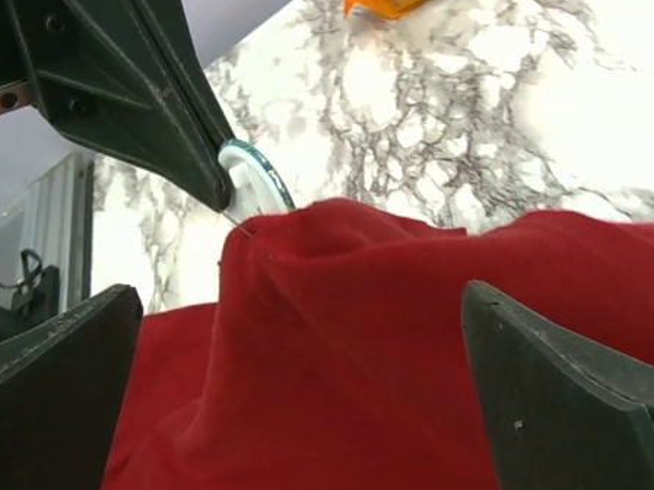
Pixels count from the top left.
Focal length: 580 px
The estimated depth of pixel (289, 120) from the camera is 54.1 centimeters.
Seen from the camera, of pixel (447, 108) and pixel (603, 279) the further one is pixel (447, 108).
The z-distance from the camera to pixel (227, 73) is 64.7 centimeters.
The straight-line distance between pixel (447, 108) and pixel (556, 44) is 9.0 centimeters.
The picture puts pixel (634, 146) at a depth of 34.4 centimeters.
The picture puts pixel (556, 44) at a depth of 41.1 centimeters.
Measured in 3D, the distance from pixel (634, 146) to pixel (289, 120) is 30.2 centimeters.
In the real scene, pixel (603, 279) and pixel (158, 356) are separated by 36.5 centimeters, point to point.
